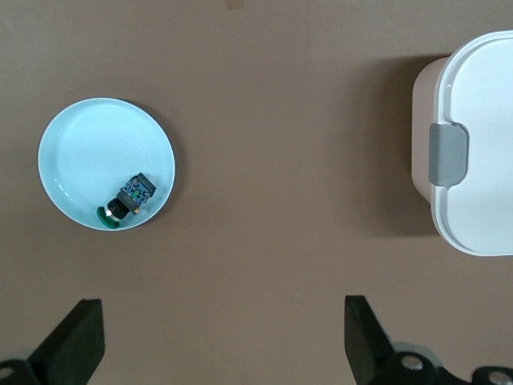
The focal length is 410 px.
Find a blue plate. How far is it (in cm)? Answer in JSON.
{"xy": [79, 157], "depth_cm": 56.5}
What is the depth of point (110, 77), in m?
0.55
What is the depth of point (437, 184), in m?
0.41
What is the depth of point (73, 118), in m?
0.55
